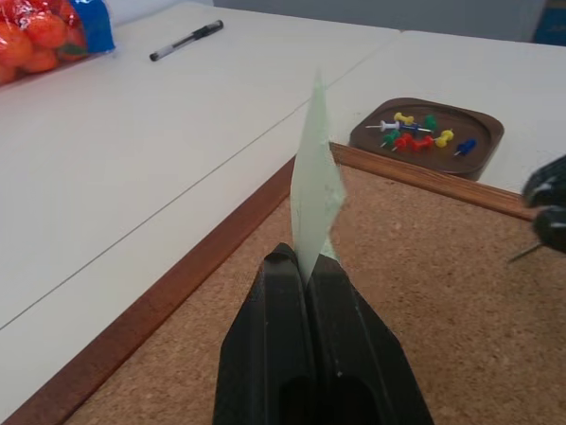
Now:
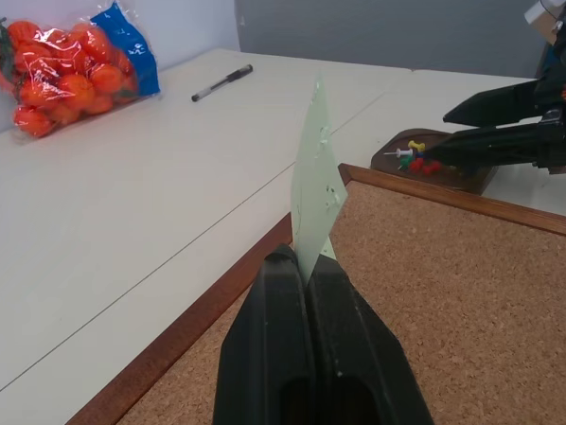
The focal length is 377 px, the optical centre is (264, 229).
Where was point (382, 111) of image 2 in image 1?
[366, 76]
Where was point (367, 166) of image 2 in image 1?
[345, 142]
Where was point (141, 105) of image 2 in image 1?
[91, 64]
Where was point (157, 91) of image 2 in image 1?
[111, 48]
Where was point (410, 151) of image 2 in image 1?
[396, 125]
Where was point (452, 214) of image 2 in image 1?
[444, 205]
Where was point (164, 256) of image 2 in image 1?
[89, 254]
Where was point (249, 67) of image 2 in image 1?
[219, 23]
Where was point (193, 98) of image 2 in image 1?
[152, 57]
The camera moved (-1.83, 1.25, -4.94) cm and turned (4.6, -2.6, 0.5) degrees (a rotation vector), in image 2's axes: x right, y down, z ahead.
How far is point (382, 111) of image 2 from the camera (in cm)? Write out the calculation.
Match in image 1: (366, 76)
Lens distortion: small
Without the rotation = (366, 76) rotated by (-4.6, 2.6, -0.5) degrees = (380, 108)
Shift in y = 108 - 111 = -3 px, too small to triangulate
Depth by eye: about 41.9 cm
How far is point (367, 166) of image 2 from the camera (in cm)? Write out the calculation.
Match in image 1: (345, 142)
Lens distortion: small
Without the rotation = (345, 142) rotated by (-4.6, 2.6, -0.5) degrees = (361, 172)
Shift in x = 361 - 367 = -6 px, too small to triangulate
Depth by eye: about 32.7 cm
